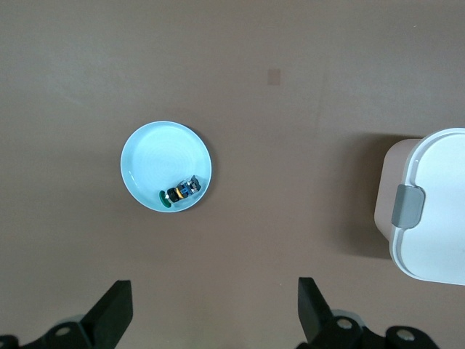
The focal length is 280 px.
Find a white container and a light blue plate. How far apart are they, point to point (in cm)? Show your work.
White container: at (418, 212), depth ≈ 41.7 cm
Light blue plate: at (163, 153), depth ≈ 57.3 cm
Gap in the image plane ≈ 43.1 cm
Depth gap = 57.3 - 41.7 = 15.6 cm
Distance = sqrt(gap in the image plane^2 + depth gap^2) = sqrt(43.1^2 + 15.6^2) = 45.8 cm
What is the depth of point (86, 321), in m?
0.11
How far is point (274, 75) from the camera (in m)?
0.53
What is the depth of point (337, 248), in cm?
59.2
